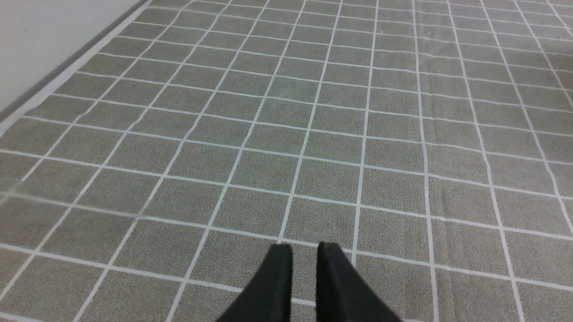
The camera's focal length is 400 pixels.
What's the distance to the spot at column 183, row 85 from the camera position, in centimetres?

40.7 centimetres.

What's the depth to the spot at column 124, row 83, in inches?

16.0 inches.

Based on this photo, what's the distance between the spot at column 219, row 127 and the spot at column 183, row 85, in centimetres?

8.1 centimetres.

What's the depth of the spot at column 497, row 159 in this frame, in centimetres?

33.4 centimetres.

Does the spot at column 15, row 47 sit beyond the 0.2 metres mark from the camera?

Yes.

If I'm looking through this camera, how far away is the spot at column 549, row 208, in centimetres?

29.5 centimetres.

